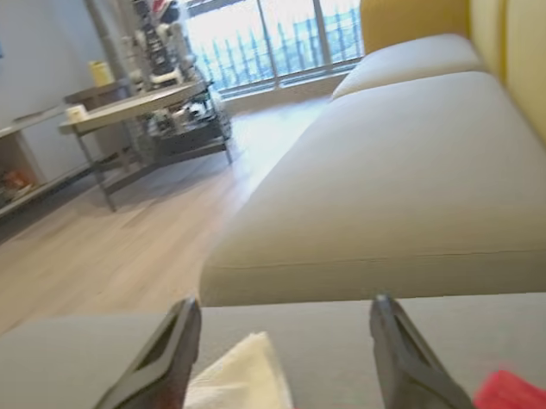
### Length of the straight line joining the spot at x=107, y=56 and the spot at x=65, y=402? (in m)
approx. 3.54 m

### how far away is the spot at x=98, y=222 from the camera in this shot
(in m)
approx. 2.18 m

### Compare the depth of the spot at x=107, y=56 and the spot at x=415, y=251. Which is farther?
the spot at x=107, y=56

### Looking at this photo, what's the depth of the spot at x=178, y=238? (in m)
approx. 1.70 m

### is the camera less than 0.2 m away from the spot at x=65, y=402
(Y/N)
N

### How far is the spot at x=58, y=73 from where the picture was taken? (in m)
approx. 3.20 m

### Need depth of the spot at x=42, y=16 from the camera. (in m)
approx. 3.14 m

